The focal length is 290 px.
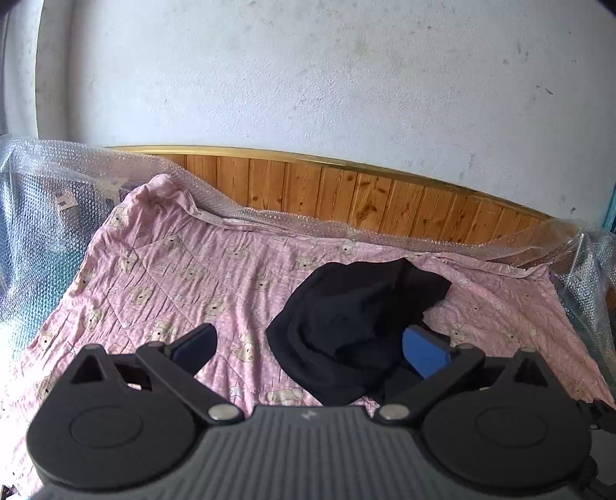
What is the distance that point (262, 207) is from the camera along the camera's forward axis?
74.9 cm

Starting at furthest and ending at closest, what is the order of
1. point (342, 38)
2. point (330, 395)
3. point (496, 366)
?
point (342, 38) > point (330, 395) > point (496, 366)

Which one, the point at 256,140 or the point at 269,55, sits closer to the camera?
the point at 269,55

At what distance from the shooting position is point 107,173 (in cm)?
61.4

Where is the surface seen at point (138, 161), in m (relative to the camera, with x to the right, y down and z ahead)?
(-0.458, -0.269, 0.642)

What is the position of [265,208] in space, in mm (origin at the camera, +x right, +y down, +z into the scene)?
(-116, -143, 750)

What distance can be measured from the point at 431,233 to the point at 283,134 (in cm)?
48.0

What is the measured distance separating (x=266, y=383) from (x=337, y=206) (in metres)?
0.48

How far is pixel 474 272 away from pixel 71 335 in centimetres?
101.3

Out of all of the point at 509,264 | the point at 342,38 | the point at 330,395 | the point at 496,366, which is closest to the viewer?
the point at 496,366

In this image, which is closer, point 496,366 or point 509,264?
point 496,366

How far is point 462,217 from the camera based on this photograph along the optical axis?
2.394 feet

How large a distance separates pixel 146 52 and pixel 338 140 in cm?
56.4

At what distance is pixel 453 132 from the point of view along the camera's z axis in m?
0.61

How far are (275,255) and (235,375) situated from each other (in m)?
0.34

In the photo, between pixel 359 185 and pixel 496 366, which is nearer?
pixel 496 366

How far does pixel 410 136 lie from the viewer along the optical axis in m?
0.63

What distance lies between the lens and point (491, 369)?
8.1 cm

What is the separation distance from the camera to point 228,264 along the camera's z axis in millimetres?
655

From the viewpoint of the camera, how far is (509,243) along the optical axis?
74.2 centimetres

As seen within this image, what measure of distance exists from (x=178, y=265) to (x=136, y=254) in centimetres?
11.4

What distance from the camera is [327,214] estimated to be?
0.75 meters

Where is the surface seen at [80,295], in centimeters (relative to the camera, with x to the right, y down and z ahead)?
(-50.2, 7.4, 48.3)
